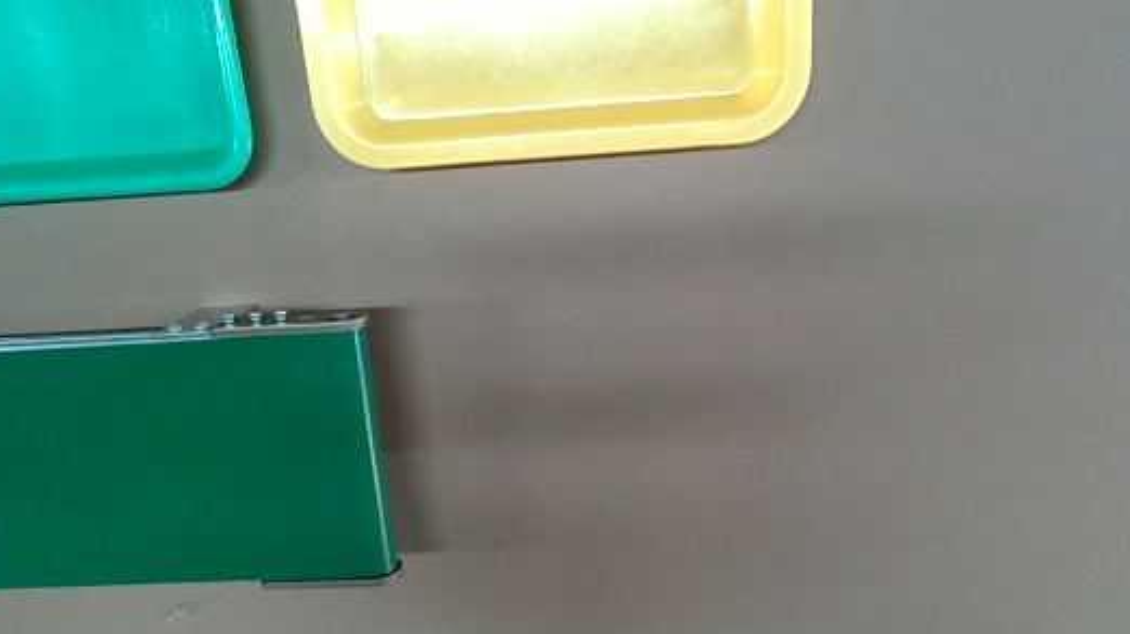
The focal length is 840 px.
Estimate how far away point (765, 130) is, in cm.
44.6
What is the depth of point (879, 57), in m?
0.455
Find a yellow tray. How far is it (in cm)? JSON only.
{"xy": [503, 9], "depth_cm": 45.4}
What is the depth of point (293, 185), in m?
0.490
